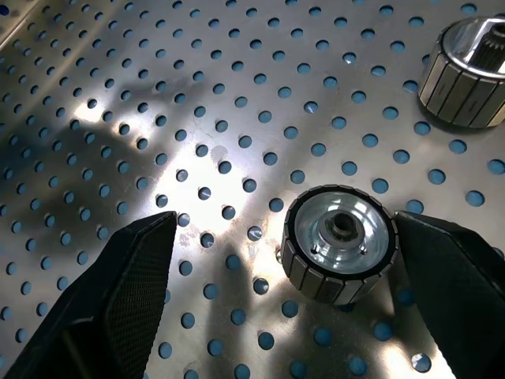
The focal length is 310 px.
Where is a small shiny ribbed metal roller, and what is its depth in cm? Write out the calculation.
Pixel: (461, 90)
Endpoints: (461, 20), (461, 125)
Apparent span = 125 - 20 = 105 px
Actual span: about 3.9 cm
Depth = focal length * actual span / apparent span = 310 * 3.9 / 105 = 11.5 cm
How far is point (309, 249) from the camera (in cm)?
9.5
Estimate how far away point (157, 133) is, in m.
0.158
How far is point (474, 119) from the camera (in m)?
0.113
